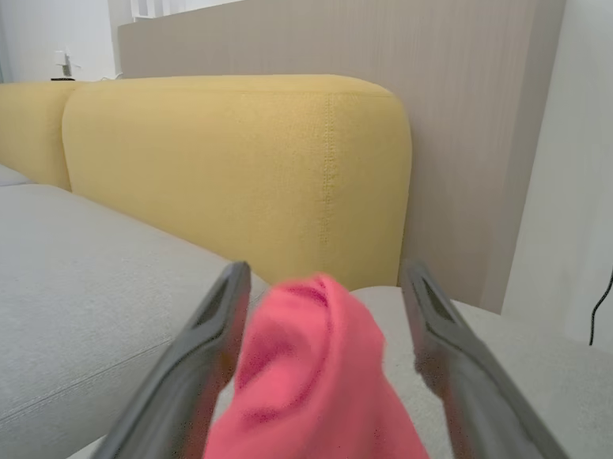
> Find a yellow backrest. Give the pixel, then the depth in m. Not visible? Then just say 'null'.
(236, 170), 0.744 meters
